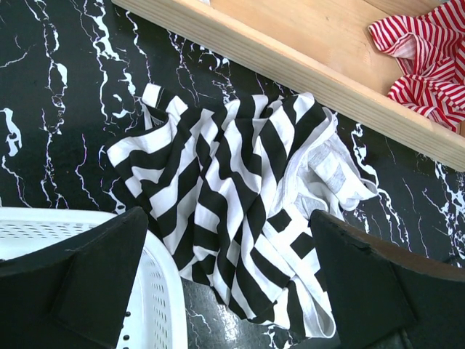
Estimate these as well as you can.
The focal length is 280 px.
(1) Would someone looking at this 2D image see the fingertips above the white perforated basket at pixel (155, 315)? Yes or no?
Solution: Yes.
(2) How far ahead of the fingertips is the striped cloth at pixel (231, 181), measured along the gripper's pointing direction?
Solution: 3.5in.
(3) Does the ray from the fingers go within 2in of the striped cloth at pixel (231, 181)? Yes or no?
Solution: No.
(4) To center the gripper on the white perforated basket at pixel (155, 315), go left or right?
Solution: Left.
